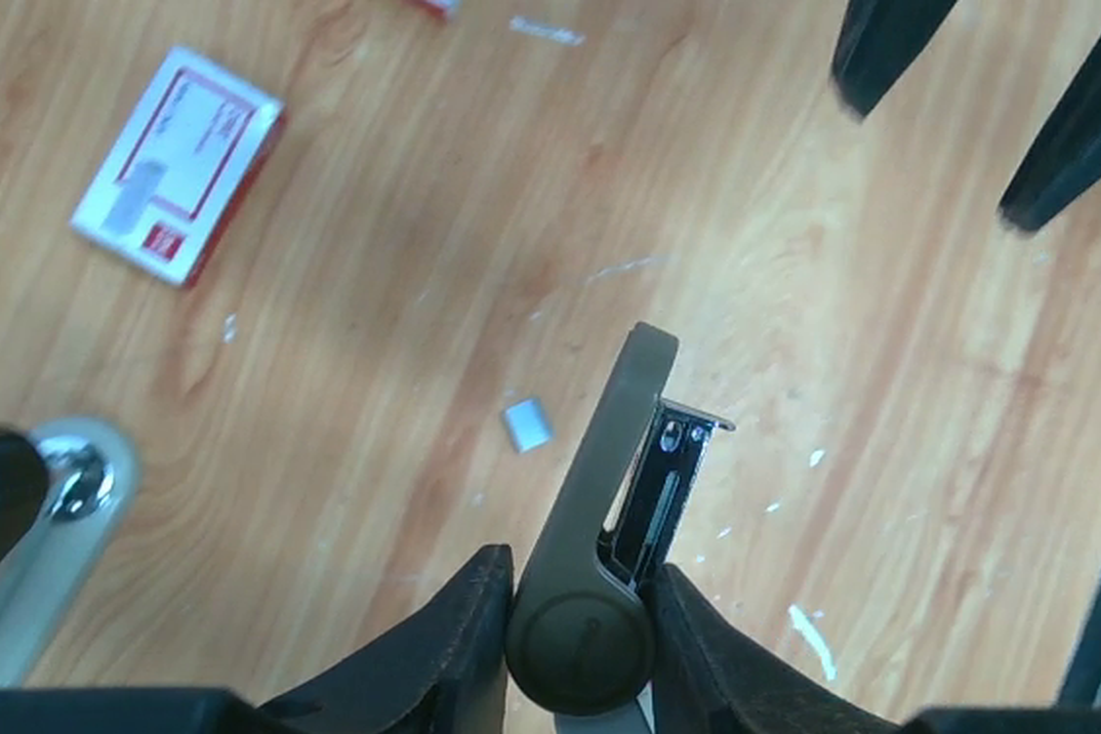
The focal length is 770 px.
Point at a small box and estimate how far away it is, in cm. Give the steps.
Pixel: (174, 176)
Edges: (127, 258), (233, 76)
Apparent span = sqrt((233 - 127)^2 + (258 - 76)^2) = 211 px
Actual span: about 6.9 cm
Depth = focal length * actual span / apparent span = 770 * 6.9 / 211 = 25.2 cm
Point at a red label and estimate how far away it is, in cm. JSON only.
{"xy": [163, 243], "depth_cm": 24.5}
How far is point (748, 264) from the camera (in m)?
0.290
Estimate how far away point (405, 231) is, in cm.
26.9
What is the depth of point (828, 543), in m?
0.296
